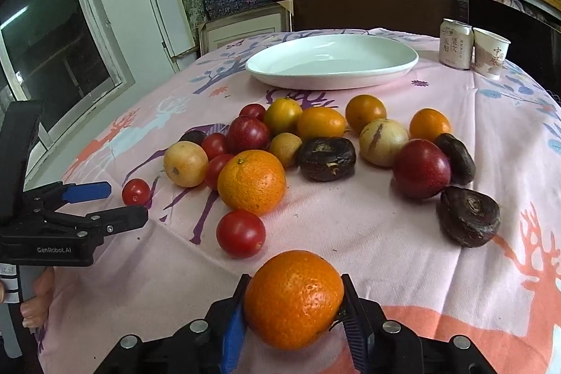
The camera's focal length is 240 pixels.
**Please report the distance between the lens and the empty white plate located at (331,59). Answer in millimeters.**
340 millimeters

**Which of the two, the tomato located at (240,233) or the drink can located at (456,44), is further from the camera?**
the drink can

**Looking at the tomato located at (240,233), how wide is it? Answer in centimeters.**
3.0 centimeters

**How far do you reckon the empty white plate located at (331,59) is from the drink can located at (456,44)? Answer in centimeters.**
22.7 centimeters

